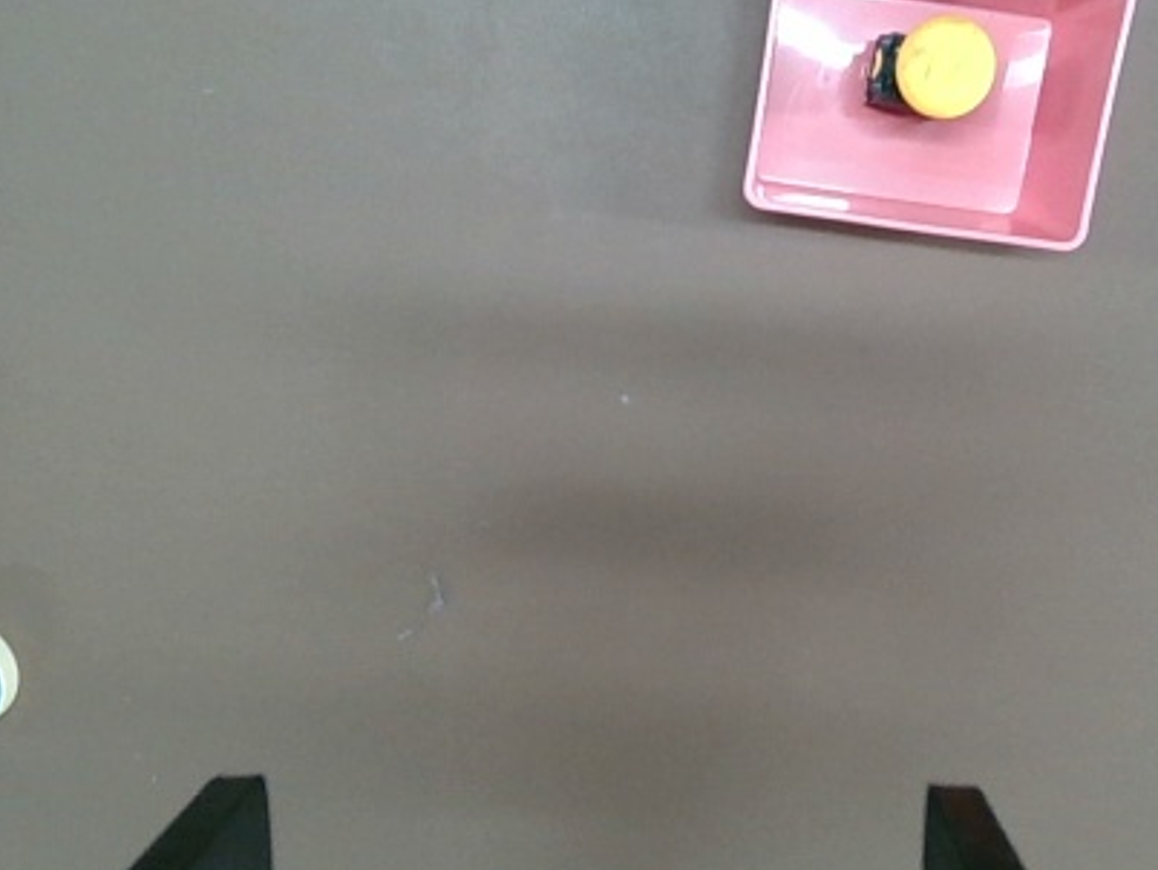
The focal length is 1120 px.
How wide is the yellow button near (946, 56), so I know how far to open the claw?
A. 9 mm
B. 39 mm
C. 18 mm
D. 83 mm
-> B.
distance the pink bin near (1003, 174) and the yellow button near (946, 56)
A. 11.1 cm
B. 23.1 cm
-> A.
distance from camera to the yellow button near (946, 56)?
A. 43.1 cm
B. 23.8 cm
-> A.
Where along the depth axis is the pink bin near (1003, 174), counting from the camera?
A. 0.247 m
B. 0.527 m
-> B.
